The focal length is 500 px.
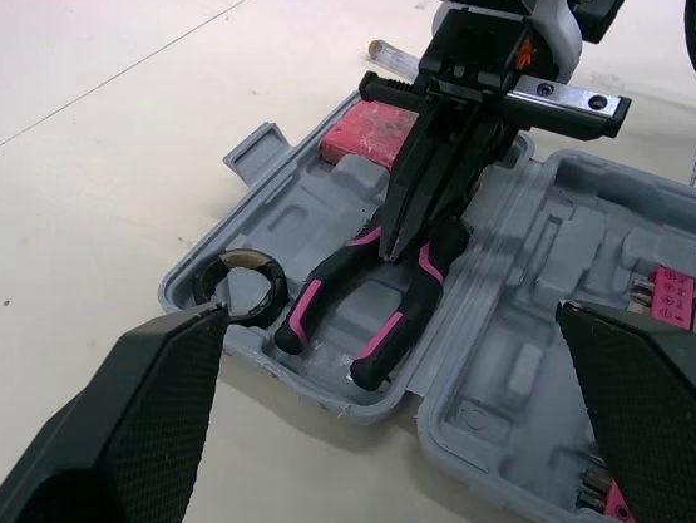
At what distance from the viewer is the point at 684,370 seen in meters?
0.065

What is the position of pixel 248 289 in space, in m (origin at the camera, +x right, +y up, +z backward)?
(-0.045, -0.013, -0.223)

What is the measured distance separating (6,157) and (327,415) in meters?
0.268

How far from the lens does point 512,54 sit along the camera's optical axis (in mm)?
189

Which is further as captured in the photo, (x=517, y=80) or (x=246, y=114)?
(x=246, y=114)

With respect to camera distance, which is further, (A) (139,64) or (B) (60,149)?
(A) (139,64)

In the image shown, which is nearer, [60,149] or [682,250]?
[682,250]

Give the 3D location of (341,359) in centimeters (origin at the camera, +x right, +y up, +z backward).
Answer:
(-0.3, -4.0, -19.6)

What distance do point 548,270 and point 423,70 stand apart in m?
0.104

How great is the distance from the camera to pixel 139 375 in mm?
66

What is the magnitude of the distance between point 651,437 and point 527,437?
0.110 metres

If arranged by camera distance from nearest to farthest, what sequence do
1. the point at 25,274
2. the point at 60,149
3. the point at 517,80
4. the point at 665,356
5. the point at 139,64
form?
the point at 665,356 < the point at 517,80 < the point at 25,274 < the point at 60,149 < the point at 139,64

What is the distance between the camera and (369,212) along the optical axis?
25.3 centimetres

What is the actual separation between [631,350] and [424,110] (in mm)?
168

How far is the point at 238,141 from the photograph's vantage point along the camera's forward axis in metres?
0.309

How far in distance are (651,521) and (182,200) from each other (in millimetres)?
255

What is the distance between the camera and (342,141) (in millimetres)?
283

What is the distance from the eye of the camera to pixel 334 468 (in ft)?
0.568

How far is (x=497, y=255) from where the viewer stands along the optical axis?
23.0cm

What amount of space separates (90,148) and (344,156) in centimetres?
16.2

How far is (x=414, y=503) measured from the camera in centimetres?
16.4

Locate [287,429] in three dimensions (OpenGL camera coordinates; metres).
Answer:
(-0.023, -0.063, -0.183)

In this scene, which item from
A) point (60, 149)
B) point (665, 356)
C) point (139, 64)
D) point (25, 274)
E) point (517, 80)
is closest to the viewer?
point (665, 356)
